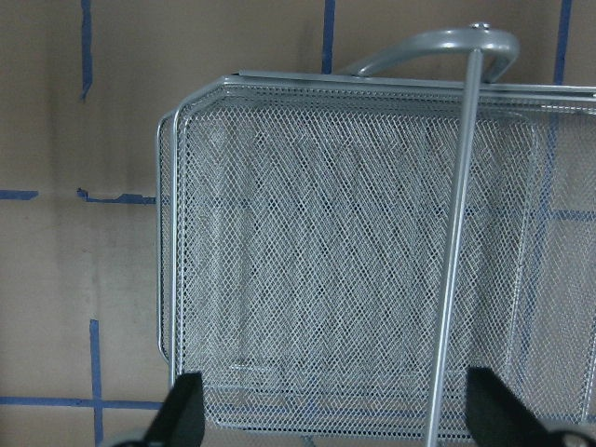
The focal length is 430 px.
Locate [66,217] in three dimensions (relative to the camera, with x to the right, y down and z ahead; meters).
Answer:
(-0.249, -0.007, 0.461)

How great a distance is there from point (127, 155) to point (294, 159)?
0.184 metres

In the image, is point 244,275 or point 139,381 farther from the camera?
point 139,381

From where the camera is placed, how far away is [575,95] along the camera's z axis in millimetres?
266

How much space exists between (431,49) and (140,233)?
363mm

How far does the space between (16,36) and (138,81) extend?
12.9cm

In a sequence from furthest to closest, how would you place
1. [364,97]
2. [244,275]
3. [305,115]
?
[244,275] > [305,115] > [364,97]

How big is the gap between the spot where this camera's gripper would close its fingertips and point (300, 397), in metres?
0.292

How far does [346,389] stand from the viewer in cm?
42.8

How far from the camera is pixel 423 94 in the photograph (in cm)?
26.2

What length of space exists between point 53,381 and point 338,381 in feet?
1.064

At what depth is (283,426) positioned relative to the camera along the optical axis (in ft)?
1.243

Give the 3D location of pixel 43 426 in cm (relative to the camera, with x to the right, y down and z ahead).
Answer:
(-29.7, 23.4, 49.7)

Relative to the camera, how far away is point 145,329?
481 mm

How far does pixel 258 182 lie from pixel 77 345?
0.934ft

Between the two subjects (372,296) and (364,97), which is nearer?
(364,97)

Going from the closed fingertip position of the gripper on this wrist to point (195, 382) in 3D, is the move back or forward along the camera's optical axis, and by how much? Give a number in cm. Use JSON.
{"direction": "back", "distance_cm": 2.3}

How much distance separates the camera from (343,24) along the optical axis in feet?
1.417

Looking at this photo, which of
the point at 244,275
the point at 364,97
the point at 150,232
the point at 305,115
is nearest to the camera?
the point at 364,97

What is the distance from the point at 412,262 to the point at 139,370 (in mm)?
324

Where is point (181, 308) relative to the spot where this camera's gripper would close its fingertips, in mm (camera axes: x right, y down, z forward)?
(-107, 11, 187)

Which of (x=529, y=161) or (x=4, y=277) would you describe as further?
(x=4, y=277)

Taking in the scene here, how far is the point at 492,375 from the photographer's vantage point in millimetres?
137

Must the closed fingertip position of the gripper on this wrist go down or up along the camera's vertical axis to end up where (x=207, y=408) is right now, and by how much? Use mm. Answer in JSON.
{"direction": "down", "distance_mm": 115}

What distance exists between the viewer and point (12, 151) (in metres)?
0.450

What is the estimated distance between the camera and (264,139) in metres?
0.391

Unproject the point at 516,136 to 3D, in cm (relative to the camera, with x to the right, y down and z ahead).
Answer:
(19.5, -7.9, 39.1)
